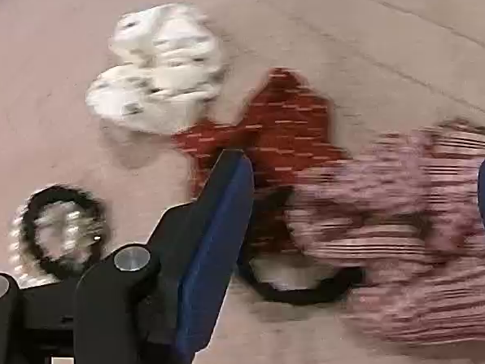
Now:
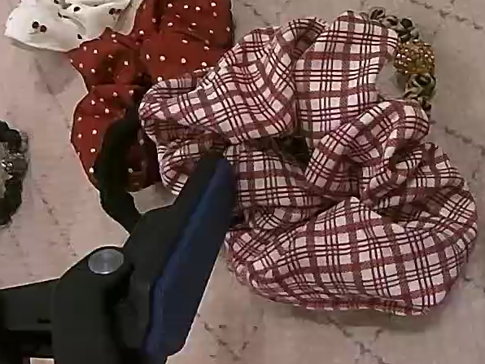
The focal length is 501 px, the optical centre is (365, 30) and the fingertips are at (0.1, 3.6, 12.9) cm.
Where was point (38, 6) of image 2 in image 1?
[129, 88]
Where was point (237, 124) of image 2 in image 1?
[384, 205]
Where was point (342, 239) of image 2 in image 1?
[459, 286]
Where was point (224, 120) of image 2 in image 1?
[374, 201]
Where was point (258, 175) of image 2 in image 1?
[381, 235]
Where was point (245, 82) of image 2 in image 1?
[390, 175]
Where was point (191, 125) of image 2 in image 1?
[343, 204]
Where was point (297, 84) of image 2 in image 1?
[428, 177]
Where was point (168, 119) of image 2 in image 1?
[325, 199]
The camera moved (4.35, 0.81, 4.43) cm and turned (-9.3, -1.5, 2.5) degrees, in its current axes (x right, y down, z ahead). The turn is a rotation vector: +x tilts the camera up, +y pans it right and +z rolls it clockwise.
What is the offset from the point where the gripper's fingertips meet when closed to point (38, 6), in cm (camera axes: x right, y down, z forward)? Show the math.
Same point in image 1: (129, 88)
Lens distortion: too large to triangulate
Depth by eye ≈ 21.5 cm
Right of the camera ≈ -16.6 cm
Down from the camera ≈ -1.2 cm
Offset = (right, down, depth) - fingertips = (-16.6, -1.2, 21.5) - (0.1, 3.6, 12.9) = (-16.7, -4.8, 8.6) cm
Between the fingers? no
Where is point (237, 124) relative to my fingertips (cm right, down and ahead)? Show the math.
Same point in image 1: (384, 205)
Lens distortion: small
Without the rotation = (384, 205) rotated by (9.3, 1.5, -2.5) degrees = (402, 117)
Shift in x = 402 - 237 = 165 px
Pixels from centre = 402 - 365 = 37 px
Depth = (focal length × move right - pixels from centre × move ahead) / shift = (501 × 4.35 - 37 × 4.43) / 165 = (2179.35 - 163.91) / 165 = 2015.44 / 165 = 12.2 cm
Right of the camera = (x - centre x) × depth / focal length = (237 - 365) × 12.2 / 501 = -3.1 cm
Down from the camera = (y - centre y) × depth / focal length = (124 - 30) × 12.2 / 501 = 2.3 cm
Offset = (right, down, depth) - fingertips = (-3.1, 2.3, 12.2) - (0.1, 3.6, 12.9) = (-3.2, -1.3, -0.7) cm
Between the fingers? maybe
